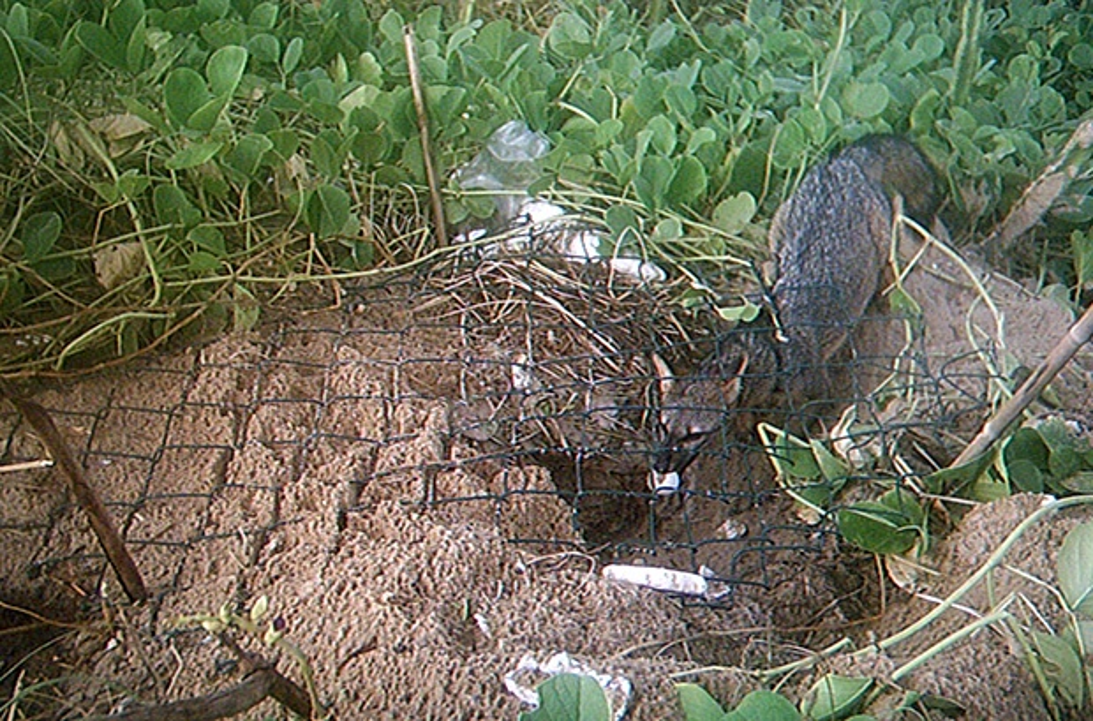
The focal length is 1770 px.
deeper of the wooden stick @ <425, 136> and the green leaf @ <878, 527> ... wooden stick
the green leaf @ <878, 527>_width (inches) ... 2
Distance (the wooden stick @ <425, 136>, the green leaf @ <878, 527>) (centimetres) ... 82
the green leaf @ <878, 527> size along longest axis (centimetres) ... 9
